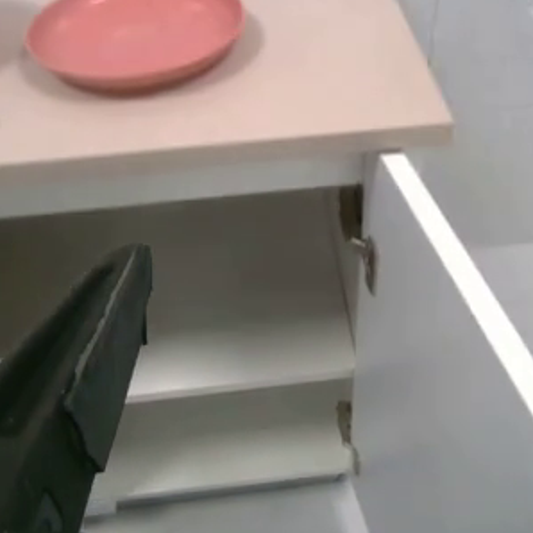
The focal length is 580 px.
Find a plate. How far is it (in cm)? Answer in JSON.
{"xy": [136, 29], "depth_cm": 48.1}
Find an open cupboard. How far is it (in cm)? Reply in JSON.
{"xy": [203, 331], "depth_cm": 72.9}
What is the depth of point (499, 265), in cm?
134.4
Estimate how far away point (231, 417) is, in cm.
94.6
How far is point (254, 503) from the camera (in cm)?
97.8
